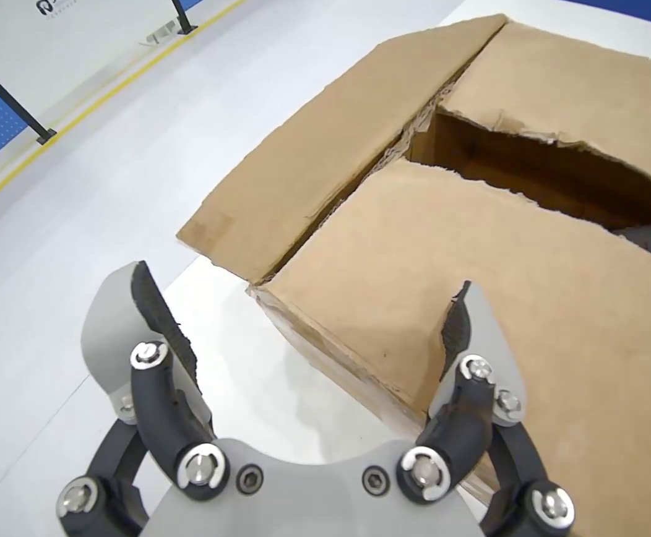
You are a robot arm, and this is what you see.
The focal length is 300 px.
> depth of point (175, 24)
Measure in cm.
around 225 centimetres
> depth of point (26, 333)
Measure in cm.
around 115 centimetres
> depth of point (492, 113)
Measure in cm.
around 19 centimetres
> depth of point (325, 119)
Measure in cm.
around 23 centimetres
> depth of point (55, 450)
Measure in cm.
around 91 centimetres
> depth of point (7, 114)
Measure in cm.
around 165 centimetres
